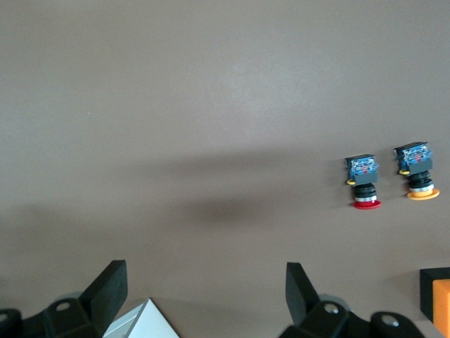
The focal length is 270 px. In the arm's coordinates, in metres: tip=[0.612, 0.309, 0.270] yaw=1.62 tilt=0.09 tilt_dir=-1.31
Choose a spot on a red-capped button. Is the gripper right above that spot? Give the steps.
Red-capped button: pixel (365, 182)
Spot straight below the gripper: (233, 184)
Error right in the picture ≈ 0.194 m
Error up in the picture ≈ 0.006 m
Picture right, in the arm's axes = (cos(yaw), sin(yaw)) = (cos(1.62), sin(1.62)) = (-0.049, 0.999)
Picture up, in the arm's axes = (-sin(yaw), cos(yaw)) = (-0.999, -0.049)
Move = error right · picture right + error up · picture up = 0.194 · (-0.049, 0.999) + 0.006 · (-0.999, -0.049) = (-0.015, 0.194) m
New position = tip + move = (0.612, 0.309) + (-0.015, 0.194) = (0.597, 0.503) m
Distance to move = √((-0.015)² + 0.194²) = 0.195 m
Lined up (within 0.02 m)? 0.195 ≥ 0.02, so no
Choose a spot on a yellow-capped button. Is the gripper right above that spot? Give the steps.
Yellow-capped button: pixel (419, 173)
Spot straight below the gripper: (233, 184)
Error right in the picture ≈ 0.271 m
Error up in the picture ≈ 0.019 m
Picture right, in the arm's axes = (cos(yaw), sin(yaw)) = (cos(1.62), sin(1.62)) = (-0.049, 0.999)
Picture up, in the arm's axes = (-sin(yaw), cos(yaw)) = (-0.999, -0.049)
Move = error right · picture right + error up · picture up = 0.271 · (-0.049, 0.999) + 0.019 · (-0.999, -0.049) = (-0.032, 0.270) m
New position = tip + move = (0.612, 0.309) + (-0.032, 0.270) = (0.580, 0.579) m
Distance to move = √((-0.032)² + 0.270²) = 0.272 m
Lined up (within 0.02 m)? 0.272 ≥ 0.02, so no
